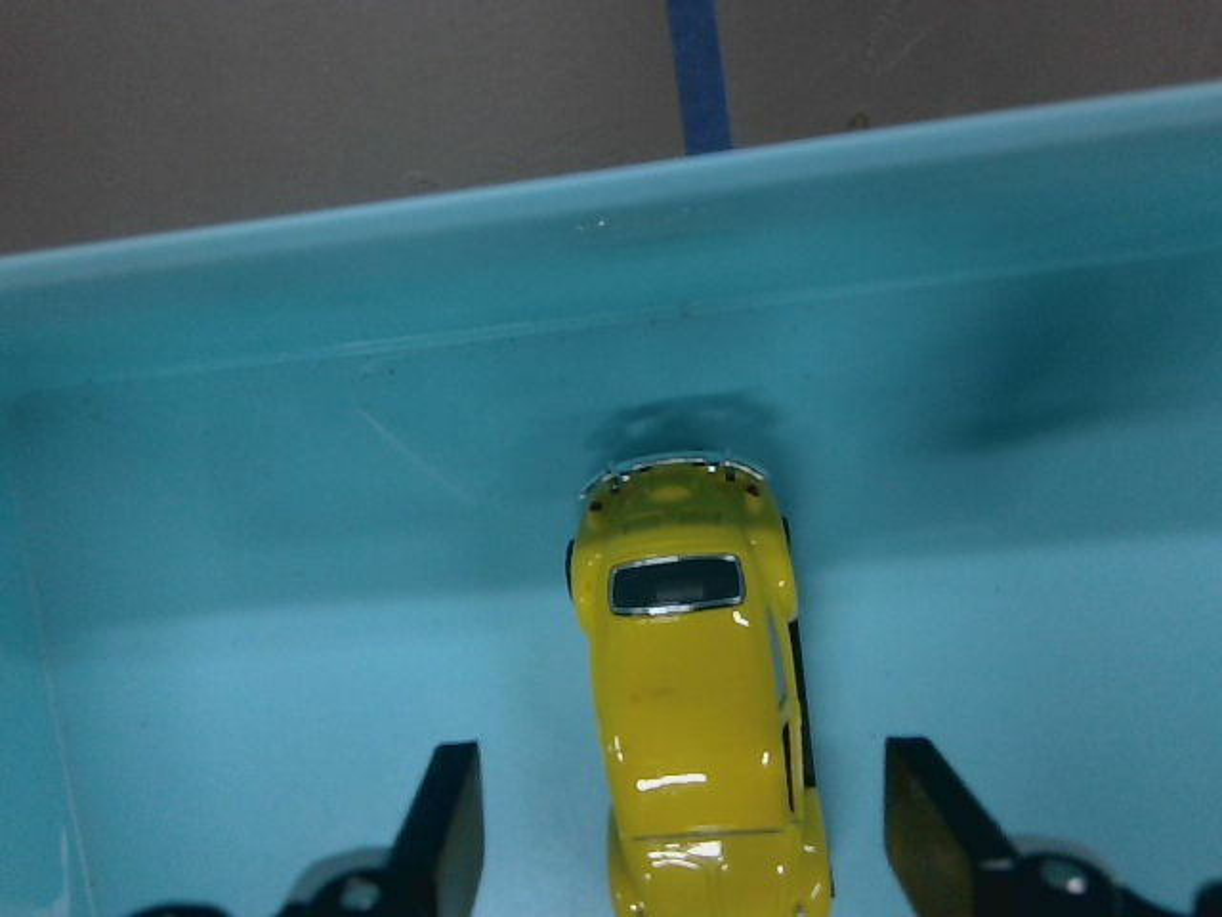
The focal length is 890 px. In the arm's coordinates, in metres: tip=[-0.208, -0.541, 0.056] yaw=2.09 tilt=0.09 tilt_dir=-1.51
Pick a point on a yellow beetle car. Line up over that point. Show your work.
Yellow beetle car: at (680, 568)
Going straight down, the gripper lands at: (681, 744)
Error right in the image ≈ 0.001 m
Error up in the image ≈ 0.035 m
Image right, in the arm's axes = (cos(yaw), sin(yaw)) = (cos(2.09), sin(2.09)) = (-0.496, 0.868)
Image up, in the arm's axes = (-sin(yaw), cos(yaw)) = (-0.868, -0.496)
Move = error right × image right + error up × image up = 0.001 × (-0.496, 0.868) + 0.035 × (-0.868, -0.496) = (-0.031, -0.016) m
New position = tip + move = (-0.208, -0.541) + (-0.031, -0.016) = (-0.239, -0.557) m
Distance to move = √((-0.031)² + (-0.016)²) = 0.035 m
Lined up already (within 0.02 m)? 0.035 ≥ 0.02, so no
